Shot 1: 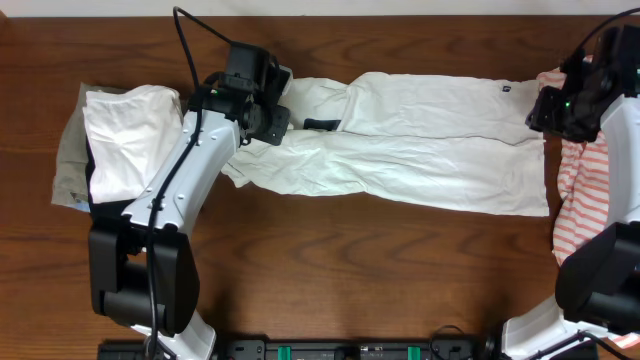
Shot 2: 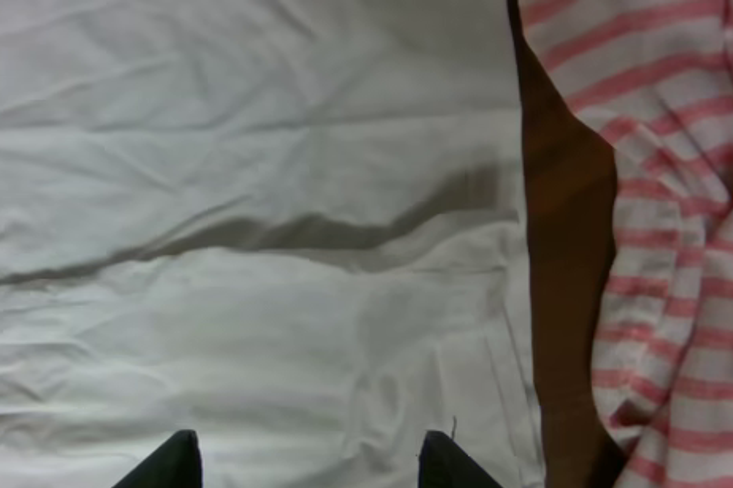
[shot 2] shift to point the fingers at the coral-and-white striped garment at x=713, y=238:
Right 0.166 m and up 0.000 m
